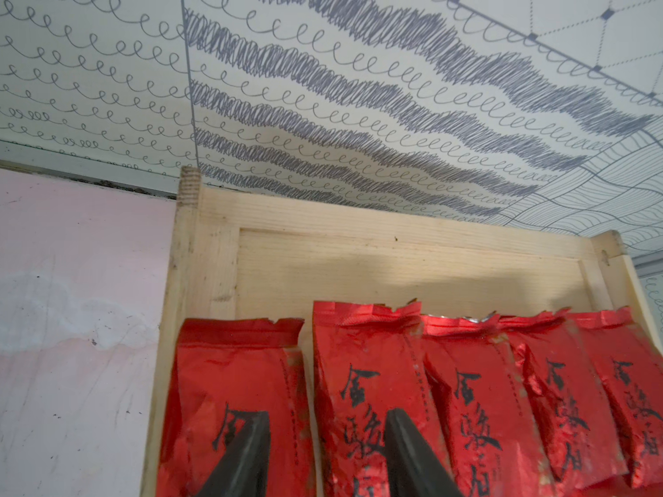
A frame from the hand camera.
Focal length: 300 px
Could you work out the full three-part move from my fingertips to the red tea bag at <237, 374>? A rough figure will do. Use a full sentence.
From the current fingertip position, the red tea bag at <237, 374> is reached by moving 31mm left, 9mm up and 12mm forward.
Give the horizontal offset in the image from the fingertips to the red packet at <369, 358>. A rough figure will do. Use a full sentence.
Taken left-right from the claw, the red packet at <369, 358> is located 17mm right.
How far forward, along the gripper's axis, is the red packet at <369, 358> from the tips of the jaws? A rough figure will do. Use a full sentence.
Along the tool axis, the red packet at <369, 358> sits beyond the tool tip by 29mm.
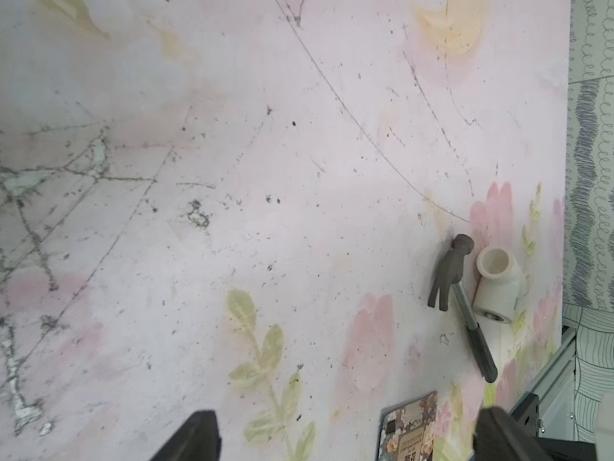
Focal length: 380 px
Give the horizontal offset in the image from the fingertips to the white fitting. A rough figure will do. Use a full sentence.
Taken left-right from the claw, the white fitting is located 145mm right.
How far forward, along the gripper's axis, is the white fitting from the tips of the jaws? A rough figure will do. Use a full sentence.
Along the tool axis, the white fitting sits beyond the tool tip by 239mm.
